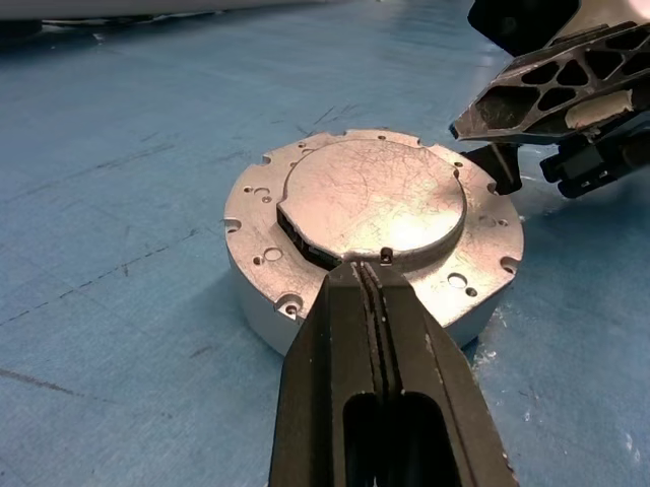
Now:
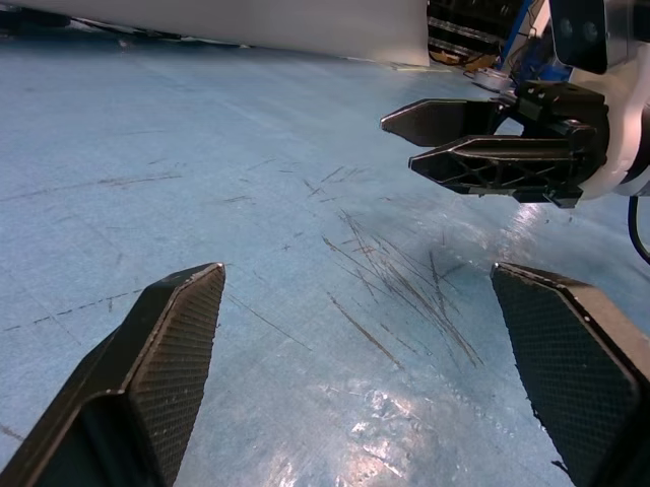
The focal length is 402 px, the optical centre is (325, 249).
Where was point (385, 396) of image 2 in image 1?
hidden
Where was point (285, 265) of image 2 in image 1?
hidden
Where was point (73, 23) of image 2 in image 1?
[45, 28]
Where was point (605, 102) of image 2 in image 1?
out of view
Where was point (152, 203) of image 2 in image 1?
[151, 175]
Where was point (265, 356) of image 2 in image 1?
hidden
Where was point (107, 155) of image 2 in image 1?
[100, 142]
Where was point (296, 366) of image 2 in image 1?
hidden
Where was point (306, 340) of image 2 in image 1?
hidden
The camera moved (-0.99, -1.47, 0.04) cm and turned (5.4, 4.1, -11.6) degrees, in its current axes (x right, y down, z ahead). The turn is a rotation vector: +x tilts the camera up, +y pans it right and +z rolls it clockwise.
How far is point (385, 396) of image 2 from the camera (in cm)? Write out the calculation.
Same point in image 1: hidden, so can't triangulate
Depth ≈ 13.8 cm
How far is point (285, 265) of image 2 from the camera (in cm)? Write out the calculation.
Same point in image 1: hidden, so can't triangulate
Depth ≈ 18.7 cm
